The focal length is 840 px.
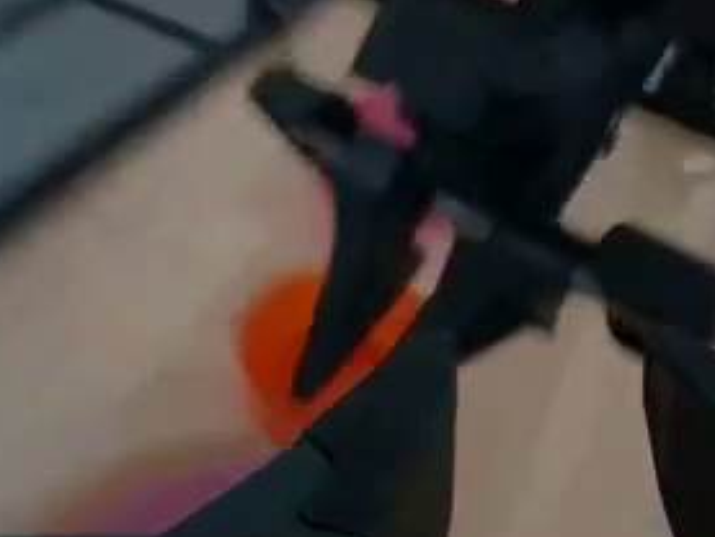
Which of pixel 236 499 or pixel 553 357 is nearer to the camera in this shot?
pixel 236 499

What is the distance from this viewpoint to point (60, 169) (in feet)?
1.874

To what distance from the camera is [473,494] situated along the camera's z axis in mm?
467

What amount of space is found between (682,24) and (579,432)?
11.78 inches

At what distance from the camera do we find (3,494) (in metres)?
0.434

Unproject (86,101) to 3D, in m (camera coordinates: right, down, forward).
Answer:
(-0.551, -0.348, 1.809)

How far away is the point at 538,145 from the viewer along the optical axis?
0.254 m

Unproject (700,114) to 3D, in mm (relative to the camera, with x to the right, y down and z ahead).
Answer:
(334, -149, 766)

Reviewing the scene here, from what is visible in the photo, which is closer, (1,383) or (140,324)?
(1,383)

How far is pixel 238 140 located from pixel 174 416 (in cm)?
24.7

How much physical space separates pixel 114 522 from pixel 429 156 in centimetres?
26.1

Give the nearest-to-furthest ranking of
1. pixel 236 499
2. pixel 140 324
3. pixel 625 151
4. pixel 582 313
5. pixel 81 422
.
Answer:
1. pixel 236 499
2. pixel 81 422
3. pixel 140 324
4. pixel 582 313
5. pixel 625 151

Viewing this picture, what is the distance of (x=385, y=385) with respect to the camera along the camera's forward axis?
0.088 m

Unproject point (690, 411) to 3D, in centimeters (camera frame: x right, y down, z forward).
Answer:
(3.5, 1.5, 8.5)

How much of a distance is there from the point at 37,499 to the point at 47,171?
0.220 meters

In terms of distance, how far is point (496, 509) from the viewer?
1.514 feet

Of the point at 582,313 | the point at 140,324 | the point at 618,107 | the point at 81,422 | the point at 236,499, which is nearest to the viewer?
the point at 236,499

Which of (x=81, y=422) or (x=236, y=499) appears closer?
(x=236, y=499)

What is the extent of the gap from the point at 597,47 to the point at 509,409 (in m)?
0.292

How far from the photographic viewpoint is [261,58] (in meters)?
0.730

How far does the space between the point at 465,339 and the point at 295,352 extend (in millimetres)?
245

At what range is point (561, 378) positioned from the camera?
21.02 inches

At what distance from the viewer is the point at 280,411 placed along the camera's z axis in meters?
0.476
